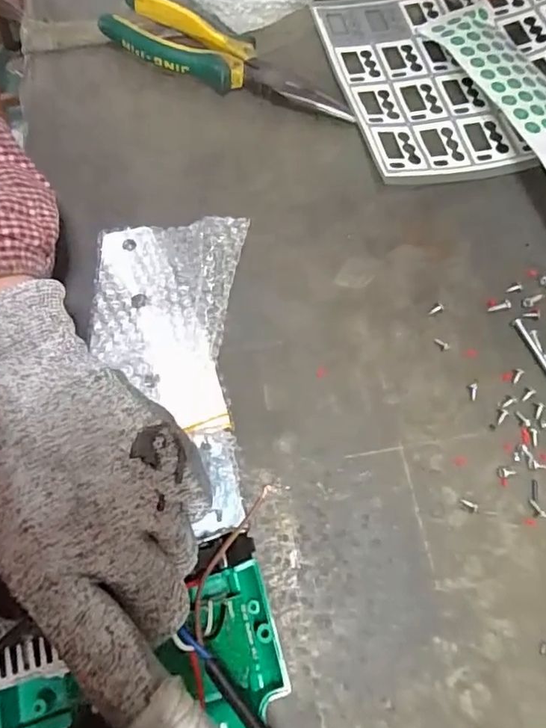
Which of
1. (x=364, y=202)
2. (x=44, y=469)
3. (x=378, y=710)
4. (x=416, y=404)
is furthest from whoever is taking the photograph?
(x=364, y=202)

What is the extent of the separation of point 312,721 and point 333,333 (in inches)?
7.10

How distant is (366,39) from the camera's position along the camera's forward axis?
1.199 ft

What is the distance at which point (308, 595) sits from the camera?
10.62 inches

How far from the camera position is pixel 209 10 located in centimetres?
35.8

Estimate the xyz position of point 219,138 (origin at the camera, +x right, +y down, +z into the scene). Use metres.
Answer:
(-0.037, -0.154, 0.333)

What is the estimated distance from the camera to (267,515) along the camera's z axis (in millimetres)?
277

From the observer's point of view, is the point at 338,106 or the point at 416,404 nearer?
the point at 416,404

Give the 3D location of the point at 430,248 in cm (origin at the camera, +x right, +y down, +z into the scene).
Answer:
(9.7, -7.3, 31.9)

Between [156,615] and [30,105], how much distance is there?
336 millimetres

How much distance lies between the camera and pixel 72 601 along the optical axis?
170 millimetres

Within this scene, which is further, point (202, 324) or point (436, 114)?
point (436, 114)

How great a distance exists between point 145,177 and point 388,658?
0.972ft

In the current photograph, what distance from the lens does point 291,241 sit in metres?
0.315

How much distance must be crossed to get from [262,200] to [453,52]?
178 millimetres

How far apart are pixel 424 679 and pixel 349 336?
164 mm

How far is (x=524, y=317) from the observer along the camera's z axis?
312 millimetres

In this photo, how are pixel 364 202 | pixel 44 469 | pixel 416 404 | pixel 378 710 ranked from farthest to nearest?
pixel 364 202 → pixel 416 404 → pixel 378 710 → pixel 44 469

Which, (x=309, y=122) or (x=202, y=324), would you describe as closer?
(x=202, y=324)

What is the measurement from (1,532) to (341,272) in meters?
0.219

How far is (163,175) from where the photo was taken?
325 mm

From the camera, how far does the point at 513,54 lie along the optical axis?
0.347 metres

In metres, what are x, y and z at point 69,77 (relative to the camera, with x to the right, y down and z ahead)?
(-0.148, -0.208, 0.346)
